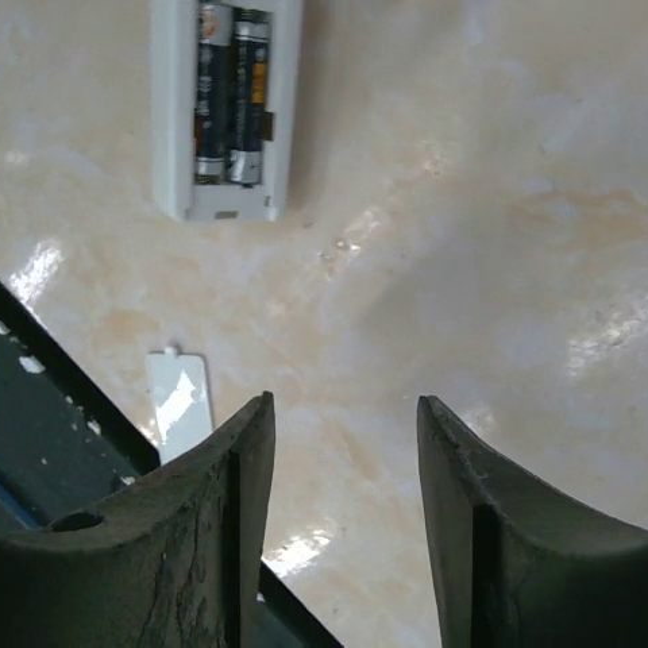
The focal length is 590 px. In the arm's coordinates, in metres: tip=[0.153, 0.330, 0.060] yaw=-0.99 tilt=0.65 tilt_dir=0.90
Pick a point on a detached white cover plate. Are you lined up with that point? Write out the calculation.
Detached white cover plate: at (176, 371)
Spot straight below the gripper: (381, 353)
Offset right in the image ≈ -0.077 m
Offset up in the image ≈ -0.014 m
Image right, in the arm's axes = (cos(yaw), sin(yaw)) = (cos(-0.99), sin(-0.99)) = (0.549, -0.836)
Image up, in the arm's axes = (-sin(yaw), cos(yaw)) = (0.836, 0.549)
Move = offset right · image right + offset up · image up = -0.077 · (0.549, -0.836) + (-0.014) · (0.836, 0.549) = (-0.054, 0.057) m
Target = tip + move = (0.153, 0.330) + (-0.054, 0.057) = (0.099, 0.387) m
Length of the move = √((-0.054)² + 0.057²) = 0.079 m
Lined up (within 0.02 m)? 0.079 ≥ 0.02, so no
